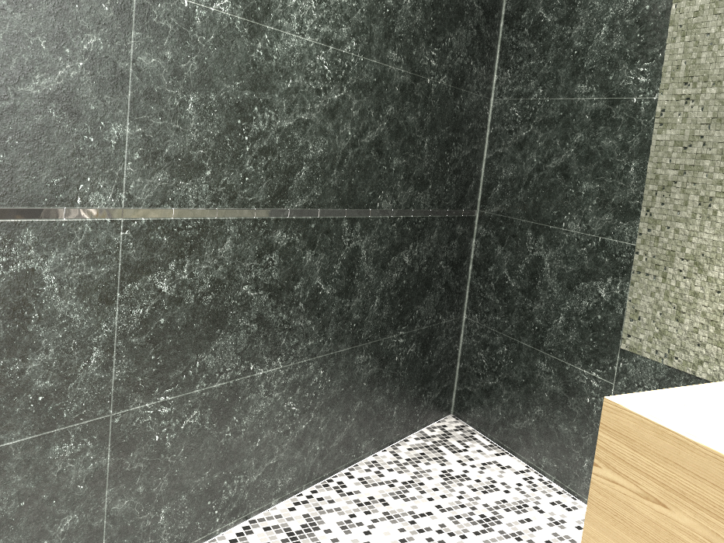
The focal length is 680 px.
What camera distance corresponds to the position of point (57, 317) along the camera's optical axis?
1.75 metres

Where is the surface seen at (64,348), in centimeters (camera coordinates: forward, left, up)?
(178, 71, -19)

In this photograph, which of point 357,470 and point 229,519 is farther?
point 357,470

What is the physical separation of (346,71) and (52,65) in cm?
102

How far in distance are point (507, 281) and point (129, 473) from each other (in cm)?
180

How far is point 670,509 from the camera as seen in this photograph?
5.09 ft

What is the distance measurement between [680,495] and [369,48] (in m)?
1.79

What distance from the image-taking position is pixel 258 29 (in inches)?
80.8

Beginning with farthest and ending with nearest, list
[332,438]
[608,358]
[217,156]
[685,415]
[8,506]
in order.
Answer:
[332,438] > [608,358] > [217,156] > [8,506] > [685,415]

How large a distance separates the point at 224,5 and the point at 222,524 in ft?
5.31

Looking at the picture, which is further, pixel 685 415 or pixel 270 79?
pixel 270 79

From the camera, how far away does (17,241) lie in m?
1.65

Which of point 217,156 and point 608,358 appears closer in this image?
point 217,156

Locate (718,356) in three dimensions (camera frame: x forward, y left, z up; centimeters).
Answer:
(211, -118, -28)

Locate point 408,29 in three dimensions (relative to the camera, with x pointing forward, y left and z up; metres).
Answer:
(2.62, -0.18, 0.94)

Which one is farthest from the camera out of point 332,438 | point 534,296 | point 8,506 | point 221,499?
point 534,296

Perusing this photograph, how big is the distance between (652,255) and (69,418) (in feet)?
6.25

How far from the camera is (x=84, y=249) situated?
177cm

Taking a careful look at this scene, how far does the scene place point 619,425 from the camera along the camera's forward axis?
1699 millimetres

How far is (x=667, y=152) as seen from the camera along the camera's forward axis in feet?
7.57

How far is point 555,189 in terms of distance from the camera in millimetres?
2846

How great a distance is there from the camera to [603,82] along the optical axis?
2592 mm

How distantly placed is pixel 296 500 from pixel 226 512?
1.05 ft
